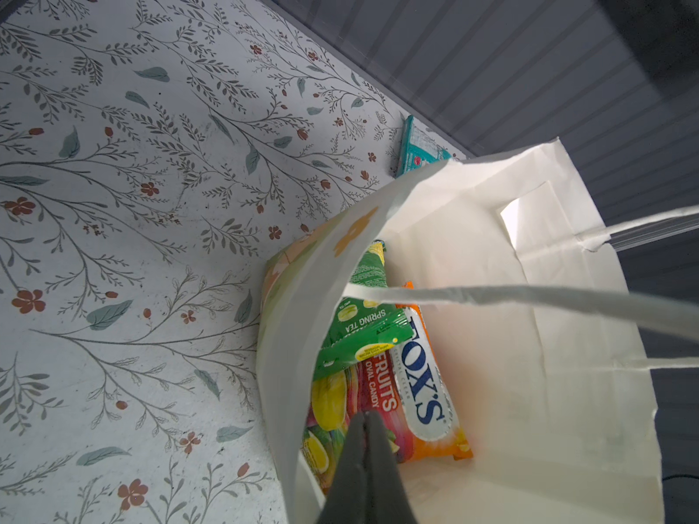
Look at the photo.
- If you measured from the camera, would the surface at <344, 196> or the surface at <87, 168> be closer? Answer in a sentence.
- Checking the surface at <344, 196> against the surface at <87, 168>, the one with less depth is the surface at <87, 168>.
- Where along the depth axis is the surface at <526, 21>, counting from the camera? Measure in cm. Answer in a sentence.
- In camera coordinates, the surface at <526, 21> has a depth of 43.7 cm.
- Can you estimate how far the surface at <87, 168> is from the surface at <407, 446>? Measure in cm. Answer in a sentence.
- The vector from the surface at <407, 446> to the surface at <87, 168> has a length of 36.3 cm.
